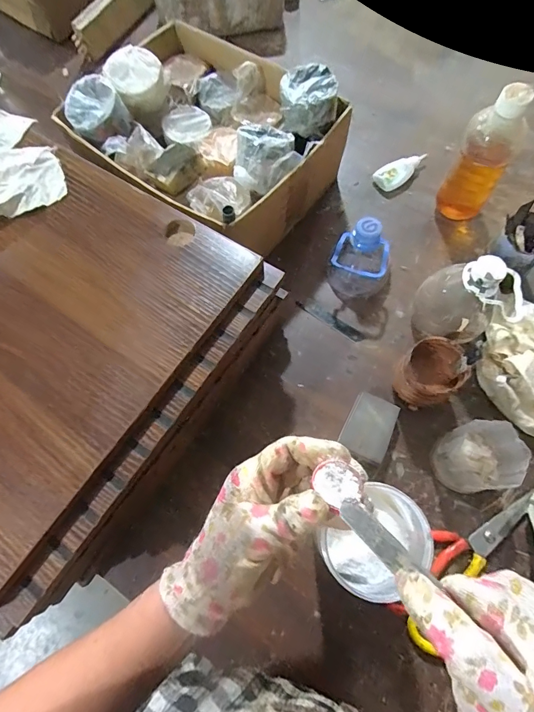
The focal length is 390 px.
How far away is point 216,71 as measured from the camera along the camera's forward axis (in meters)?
0.563

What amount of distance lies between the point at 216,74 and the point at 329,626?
0.717m

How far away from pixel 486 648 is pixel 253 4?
90.2 centimetres

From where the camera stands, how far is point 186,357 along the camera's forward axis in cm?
35.7

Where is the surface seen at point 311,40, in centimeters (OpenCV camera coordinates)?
(8.2, -58.5, 72.2)

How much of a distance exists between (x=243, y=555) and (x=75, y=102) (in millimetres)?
551

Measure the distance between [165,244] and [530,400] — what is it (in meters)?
0.434

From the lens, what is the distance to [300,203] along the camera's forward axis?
1.777 feet

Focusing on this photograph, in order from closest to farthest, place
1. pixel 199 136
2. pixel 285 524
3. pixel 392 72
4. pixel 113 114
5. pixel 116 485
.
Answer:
pixel 285 524, pixel 116 485, pixel 113 114, pixel 199 136, pixel 392 72

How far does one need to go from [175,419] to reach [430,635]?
0.802ft

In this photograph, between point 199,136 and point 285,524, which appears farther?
point 199,136

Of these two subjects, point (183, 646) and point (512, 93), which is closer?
point (183, 646)

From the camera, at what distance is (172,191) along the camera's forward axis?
484mm

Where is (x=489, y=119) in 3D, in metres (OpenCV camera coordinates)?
(0.249, -0.266, 0.436)

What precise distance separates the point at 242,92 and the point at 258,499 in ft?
1.791

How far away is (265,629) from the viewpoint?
0.396m

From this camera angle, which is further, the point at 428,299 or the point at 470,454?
the point at 428,299

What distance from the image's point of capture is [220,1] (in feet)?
2.172

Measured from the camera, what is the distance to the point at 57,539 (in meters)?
0.313

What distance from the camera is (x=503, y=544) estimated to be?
0.414 metres

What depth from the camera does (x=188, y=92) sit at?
54.9cm

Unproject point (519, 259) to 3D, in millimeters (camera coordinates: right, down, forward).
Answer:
(304, -115, 467)

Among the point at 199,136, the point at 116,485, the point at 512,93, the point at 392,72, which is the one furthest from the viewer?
the point at 392,72
